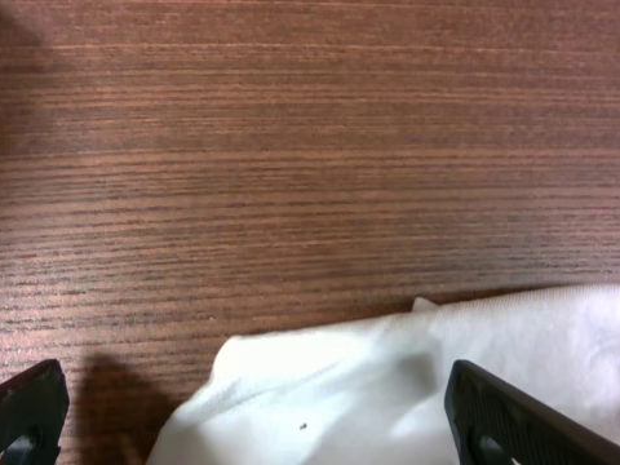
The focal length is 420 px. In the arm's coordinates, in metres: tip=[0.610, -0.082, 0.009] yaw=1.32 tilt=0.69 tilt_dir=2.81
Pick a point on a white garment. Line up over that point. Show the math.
White garment: at (320, 395)
Spot straight below the gripper: (253, 376)
Error right in the image ≈ 0.018 m
Error up in the image ≈ -0.006 m
Image right, in the arm's axes = (cos(yaw), sin(yaw)) = (cos(1.32), sin(1.32)) = (0.248, 0.969)
Image up, in the arm's axes = (-sin(yaw), cos(yaw)) = (-0.969, 0.248)
Move = error right × image right + error up × image up = 0.018 × (0.248, 0.969) + (-0.006) × (-0.969, 0.248) = (0.010, 0.016) m
Target = tip + move = (0.610, -0.082) + (0.010, 0.016) = (0.620, -0.066) m
Length of the move = √(0.010² + 0.016²) = 0.019 m
Lined up before the move (within 0.02 m)? 0.019 < 0.02, so yes
